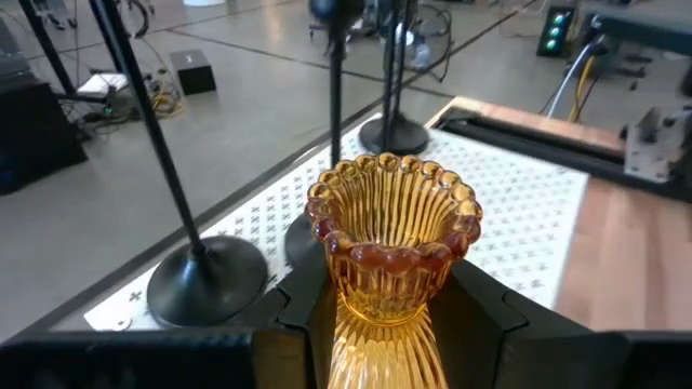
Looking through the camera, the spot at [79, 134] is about 225.7 centimetres away.
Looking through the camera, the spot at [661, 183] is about 50.0 centimetres away.
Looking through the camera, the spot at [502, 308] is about 6.6 centimetres away.
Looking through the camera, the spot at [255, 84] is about 309.2 centimetres away.
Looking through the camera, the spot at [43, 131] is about 190.7 centimetres away.
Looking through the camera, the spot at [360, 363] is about 9.7 centimetres away.
